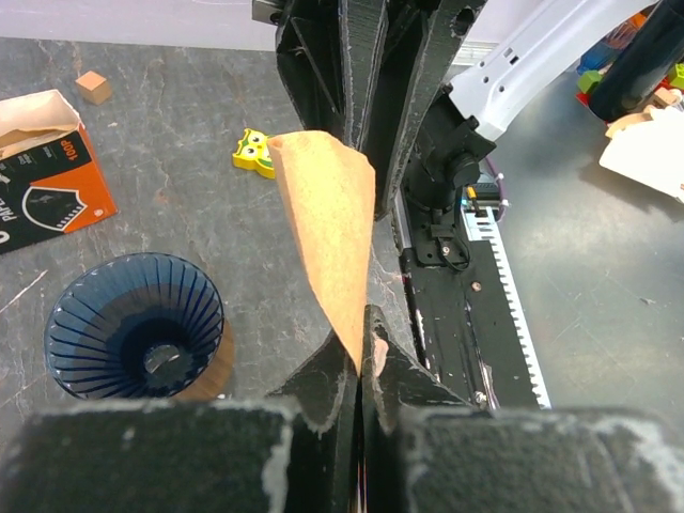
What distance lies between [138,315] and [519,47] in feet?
1.262

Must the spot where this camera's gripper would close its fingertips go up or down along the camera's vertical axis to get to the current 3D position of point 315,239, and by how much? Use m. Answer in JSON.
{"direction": "up", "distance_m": 0.022}

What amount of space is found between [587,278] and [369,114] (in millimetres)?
495

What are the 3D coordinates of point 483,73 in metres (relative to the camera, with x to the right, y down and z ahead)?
(0.134, -0.173, 0.428)

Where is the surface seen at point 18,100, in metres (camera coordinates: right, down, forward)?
(-0.279, -0.135, 0.414)

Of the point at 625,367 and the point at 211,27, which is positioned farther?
the point at 211,27

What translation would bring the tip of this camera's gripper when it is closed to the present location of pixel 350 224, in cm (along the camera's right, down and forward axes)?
(-0.5, -2.6, -4.8)

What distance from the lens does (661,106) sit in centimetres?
70.6

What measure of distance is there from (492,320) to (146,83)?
52.7 cm

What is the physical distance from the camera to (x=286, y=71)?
198mm

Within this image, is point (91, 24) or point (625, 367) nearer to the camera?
point (625, 367)

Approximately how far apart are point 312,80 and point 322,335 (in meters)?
0.327

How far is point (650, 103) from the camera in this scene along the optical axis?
27.48 inches

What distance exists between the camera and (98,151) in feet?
1.820

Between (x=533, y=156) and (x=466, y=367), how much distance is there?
33.9 cm

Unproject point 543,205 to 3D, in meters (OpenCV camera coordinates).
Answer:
(0.271, -0.068, 0.606)

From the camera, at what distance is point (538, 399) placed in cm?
47.7

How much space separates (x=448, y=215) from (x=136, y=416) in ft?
1.818

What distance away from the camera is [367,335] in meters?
0.112

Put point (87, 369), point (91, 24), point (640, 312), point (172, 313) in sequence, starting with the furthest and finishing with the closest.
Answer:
1. point (91, 24)
2. point (640, 312)
3. point (172, 313)
4. point (87, 369)

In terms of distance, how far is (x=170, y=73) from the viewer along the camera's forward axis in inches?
24.84

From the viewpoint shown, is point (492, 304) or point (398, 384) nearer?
point (398, 384)

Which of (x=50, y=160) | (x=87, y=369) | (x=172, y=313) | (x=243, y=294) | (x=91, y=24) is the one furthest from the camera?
(x=91, y=24)

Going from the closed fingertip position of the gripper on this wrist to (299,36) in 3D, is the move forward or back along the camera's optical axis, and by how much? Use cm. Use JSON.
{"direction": "forward", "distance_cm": 3.4}

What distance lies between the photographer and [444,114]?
1.497 feet

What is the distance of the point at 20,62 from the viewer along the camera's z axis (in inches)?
23.81

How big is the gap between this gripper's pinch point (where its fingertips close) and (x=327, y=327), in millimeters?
346
